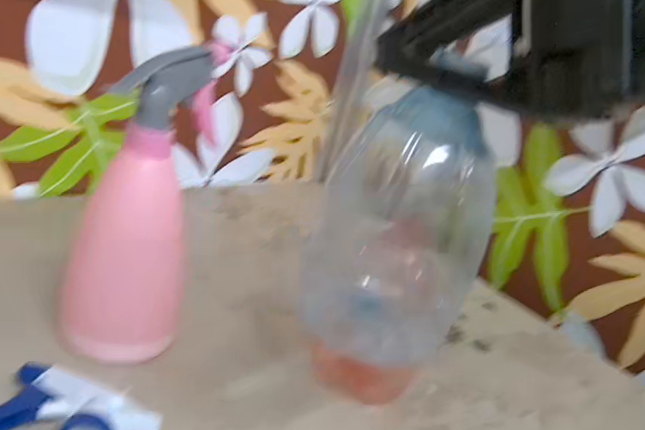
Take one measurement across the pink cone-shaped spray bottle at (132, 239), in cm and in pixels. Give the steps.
True size ≈ 19.8 cm
Edges: (108, 362), (170, 51)
Apparent size = √((170 - 108)² + (362 - 51)²) = 317 px
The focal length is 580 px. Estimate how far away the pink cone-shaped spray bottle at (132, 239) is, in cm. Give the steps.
Depth = focal length · true size / apparent size = 580 · 19.8 / 317 = 36.2 cm
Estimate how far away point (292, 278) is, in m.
0.587
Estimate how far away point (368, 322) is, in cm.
27.5
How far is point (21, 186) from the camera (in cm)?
60.5
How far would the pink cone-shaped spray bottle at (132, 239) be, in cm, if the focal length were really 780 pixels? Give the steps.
Depth = focal length · true size / apparent size = 780 · 19.8 / 317 = 48.7 cm
